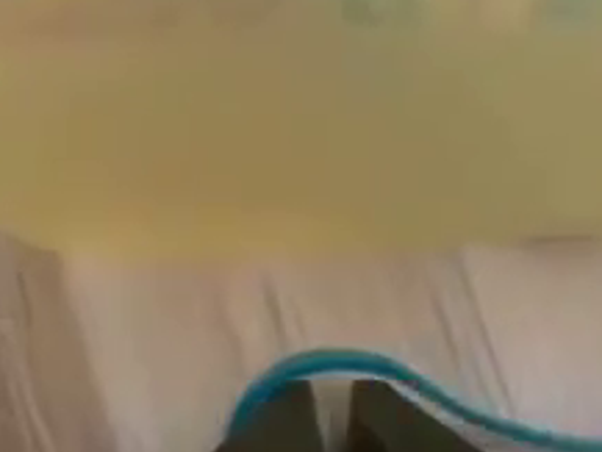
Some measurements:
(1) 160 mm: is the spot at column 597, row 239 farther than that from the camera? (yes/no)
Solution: no
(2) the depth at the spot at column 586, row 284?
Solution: 100 mm
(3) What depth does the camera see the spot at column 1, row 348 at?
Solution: 94 mm
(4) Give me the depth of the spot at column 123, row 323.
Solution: 96 mm
